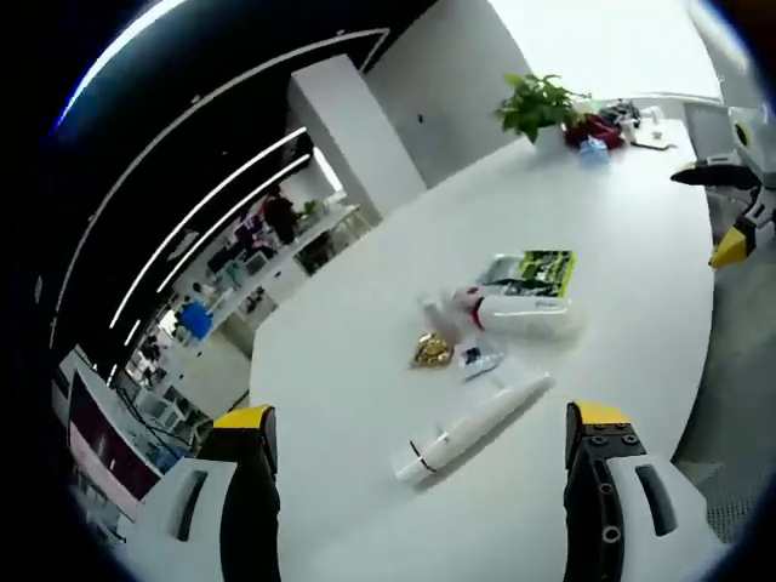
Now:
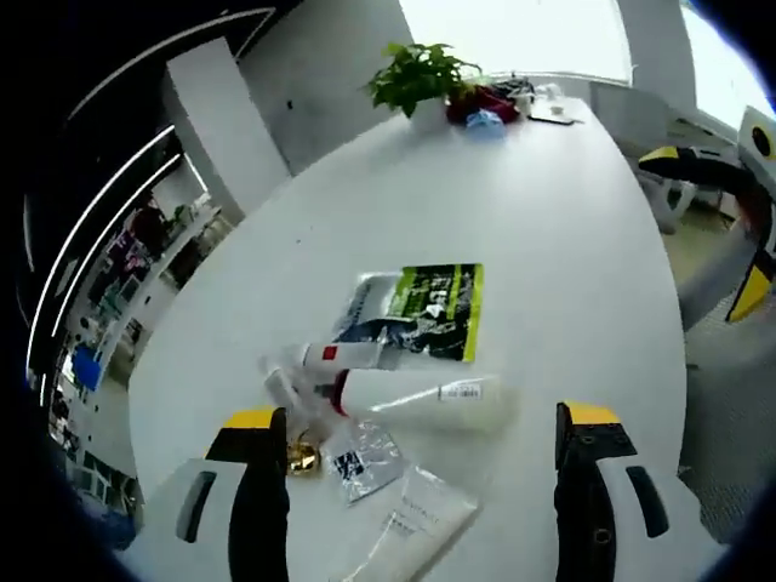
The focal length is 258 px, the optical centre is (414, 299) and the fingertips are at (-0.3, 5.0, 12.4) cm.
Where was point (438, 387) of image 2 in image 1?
[538, 303]
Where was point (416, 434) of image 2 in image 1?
[520, 340]
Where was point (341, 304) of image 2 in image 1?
[480, 270]
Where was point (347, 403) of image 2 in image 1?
[481, 311]
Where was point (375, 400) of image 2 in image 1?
[498, 310]
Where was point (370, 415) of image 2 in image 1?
[493, 323]
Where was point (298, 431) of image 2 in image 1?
[441, 334]
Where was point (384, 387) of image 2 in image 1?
[505, 304]
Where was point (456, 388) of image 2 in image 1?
[551, 307]
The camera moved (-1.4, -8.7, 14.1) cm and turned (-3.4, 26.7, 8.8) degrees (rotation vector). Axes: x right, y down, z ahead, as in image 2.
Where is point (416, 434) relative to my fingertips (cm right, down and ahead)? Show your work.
In image 1: (520, 340)
Lens distortion: too large to triangulate
Depth by eye ≈ 18.7 cm
Right of the camera ≈ 0.2 cm
Down from the camera ≈ 10.9 cm
Offset = (right, down, depth) - fingertips = (0.2, 10.9, 18.7) - (-0.3, 5.0, 12.4) = (0.5, 5.9, 6.3) cm
Is that point where the fingertips would close? no
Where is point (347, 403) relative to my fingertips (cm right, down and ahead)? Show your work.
In image 1: (481, 311)
Lens distortion: too large to triangulate
Depth by eye ≈ 18.4 cm
Right of the camera ≈ -5.2 cm
Down from the camera ≈ 8.1 cm
Offset = (right, down, depth) - fingertips = (-5.2, 8.1, 18.4) - (-0.3, 5.0, 12.4) = (-4.9, 3.1, 6.0) cm
Is that point where the fingertips would close? no
